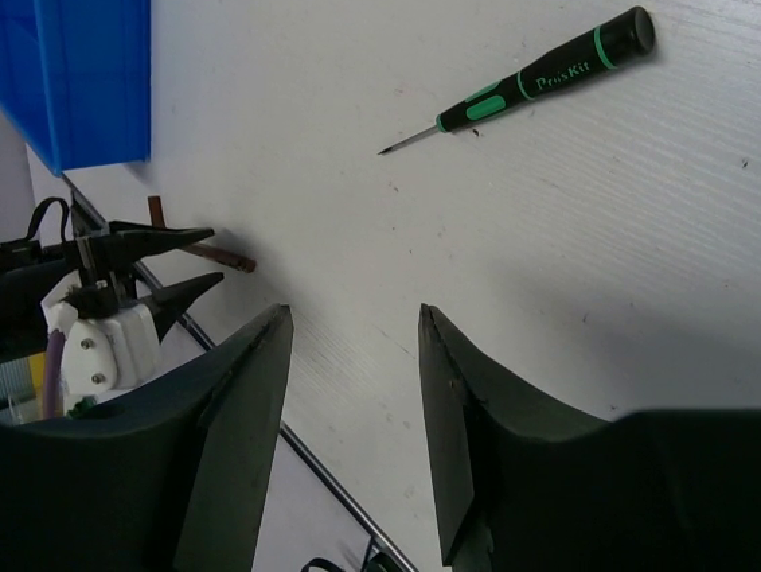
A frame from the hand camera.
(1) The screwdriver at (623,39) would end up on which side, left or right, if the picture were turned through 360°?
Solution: right
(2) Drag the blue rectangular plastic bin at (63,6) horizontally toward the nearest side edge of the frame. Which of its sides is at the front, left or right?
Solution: left
